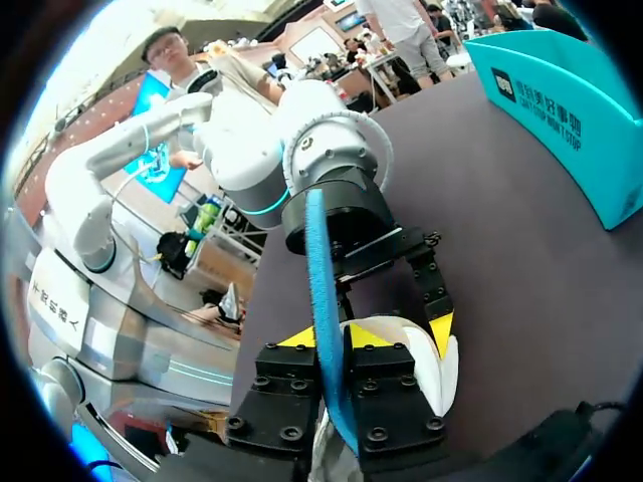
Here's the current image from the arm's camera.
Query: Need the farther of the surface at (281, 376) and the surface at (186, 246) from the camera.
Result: surface at (186, 246)
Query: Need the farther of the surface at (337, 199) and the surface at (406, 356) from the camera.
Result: surface at (337, 199)
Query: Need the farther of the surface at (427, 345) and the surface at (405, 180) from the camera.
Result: surface at (405, 180)
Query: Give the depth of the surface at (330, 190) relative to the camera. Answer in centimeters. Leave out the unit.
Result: 14.1
